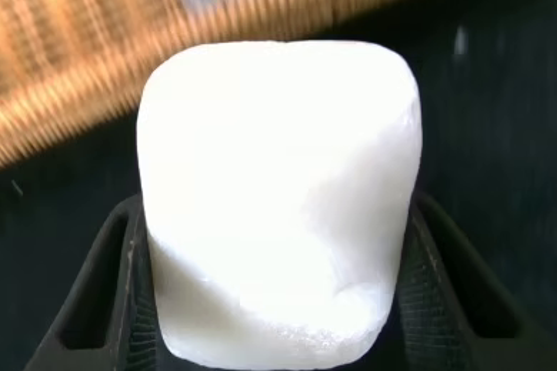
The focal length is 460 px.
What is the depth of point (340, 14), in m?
0.18
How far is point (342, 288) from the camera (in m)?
0.10
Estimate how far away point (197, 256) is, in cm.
9.9
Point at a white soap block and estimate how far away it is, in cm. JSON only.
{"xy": [279, 122], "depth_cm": 8.8}
